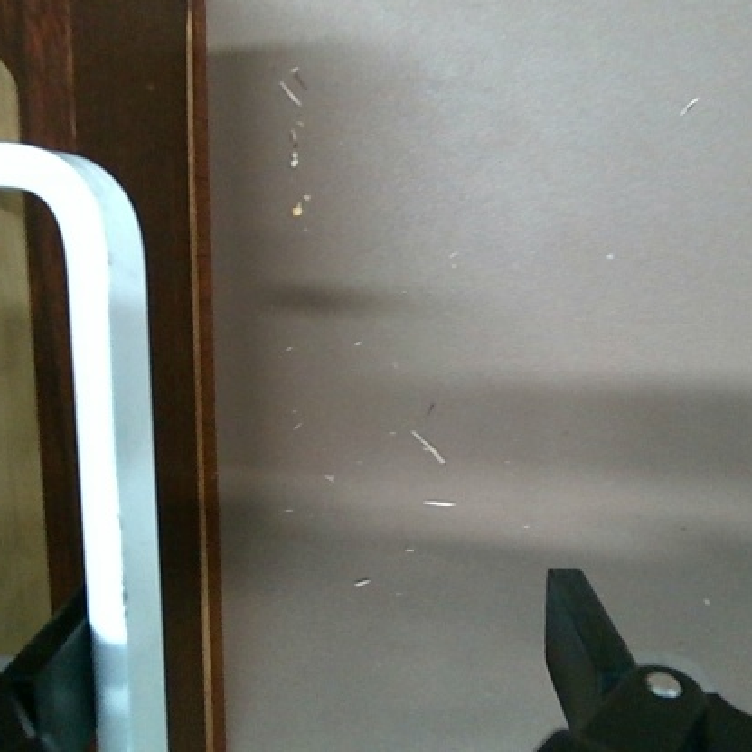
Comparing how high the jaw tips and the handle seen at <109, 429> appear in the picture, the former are lower.
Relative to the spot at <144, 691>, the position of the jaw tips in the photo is higher.
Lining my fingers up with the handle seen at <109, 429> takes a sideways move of 3.6 cm to the left.
